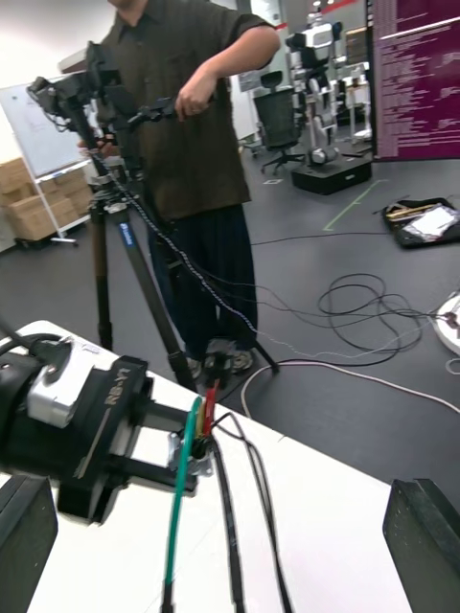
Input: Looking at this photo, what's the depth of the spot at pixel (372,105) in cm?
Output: Its depth is about 151 cm.
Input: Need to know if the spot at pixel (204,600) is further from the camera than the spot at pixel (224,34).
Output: nope
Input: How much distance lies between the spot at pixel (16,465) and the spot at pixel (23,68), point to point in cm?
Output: About 582 cm, straight-line.
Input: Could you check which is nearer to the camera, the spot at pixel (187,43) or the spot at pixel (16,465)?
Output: Going with the spot at pixel (16,465).
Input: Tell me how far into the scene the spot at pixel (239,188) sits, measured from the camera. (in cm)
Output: The spot at pixel (239,188) sits about 133 cm away.
